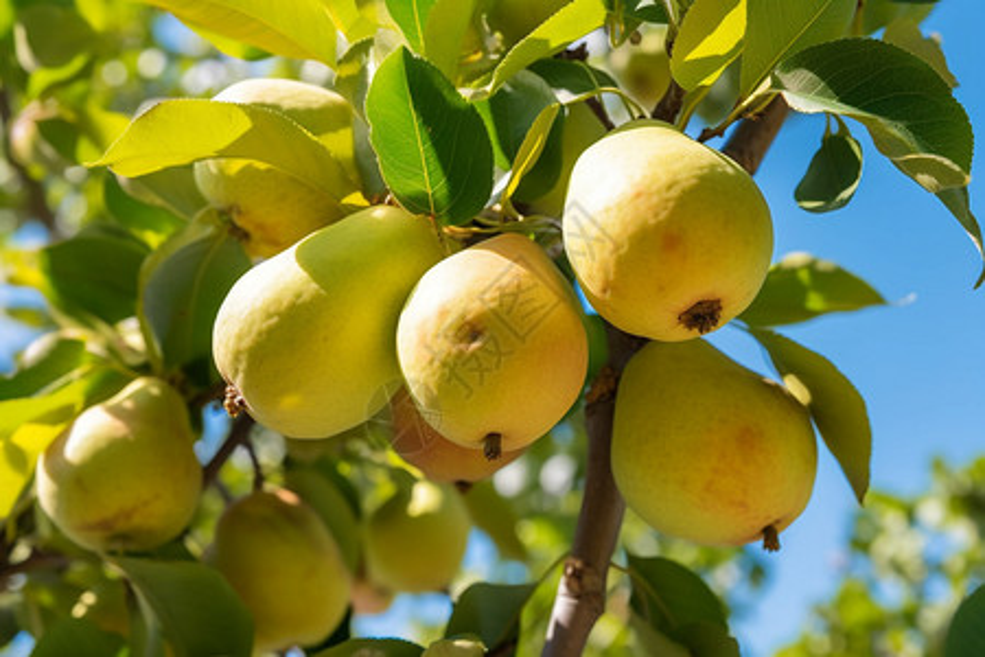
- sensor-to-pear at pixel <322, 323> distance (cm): 56
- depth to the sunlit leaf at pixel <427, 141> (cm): 59
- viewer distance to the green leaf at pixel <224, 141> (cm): 61
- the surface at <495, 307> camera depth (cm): 54
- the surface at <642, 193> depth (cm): 53
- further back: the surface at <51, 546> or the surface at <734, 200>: surface at <51, 546>
